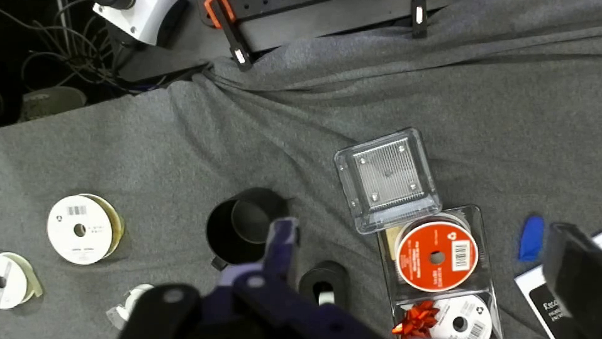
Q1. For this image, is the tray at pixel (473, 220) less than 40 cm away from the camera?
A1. No

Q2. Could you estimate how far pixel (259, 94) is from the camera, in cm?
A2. About 63.6 cm from the camera.

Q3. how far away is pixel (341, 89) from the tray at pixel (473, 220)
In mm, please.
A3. 243 mm

